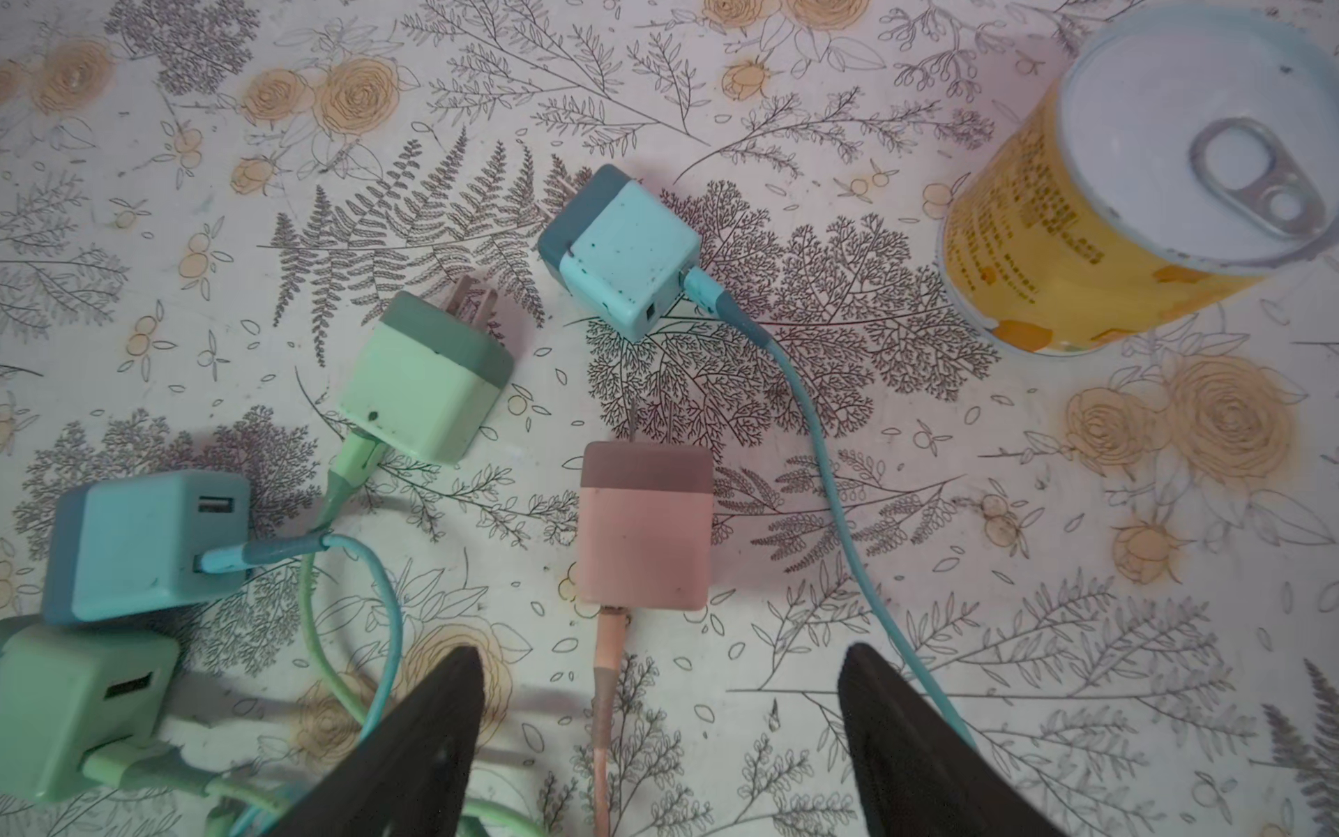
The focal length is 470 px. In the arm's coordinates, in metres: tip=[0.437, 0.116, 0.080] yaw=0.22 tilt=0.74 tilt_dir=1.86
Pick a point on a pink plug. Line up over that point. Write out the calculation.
Pink plug: pixel (646, 533)
Spot straight below the gripper: (669, 623)
Gap right in the image ~ -0.005 m
Gap up in the image ~ 0.028 m
Image right, in the arm's axes = (cos(yaw), sin(yaw)) = (cos(0.22), sin(0.22)) = (0.976, 0.218)
Image up, in the arm's axes = (-sin(yaw), cos(yaw)) = (-0.218, 0.976)
Move = gap right * image right + gap up * image up = -0.005 * (0.976, 0.218) + 0.028 * (-0.218, 0.976) = (-0.011, 0.026) m
New position = tip + move = (0.437, 0.116) + (-0.011, 0.026) = (0.426, 0.142) m
Distance to move = sqrt((-0.011)**2 + 0.026**2) = 0.028 m
Lined up already (within 0.02 m)? 0.028 >= 0.02, so no
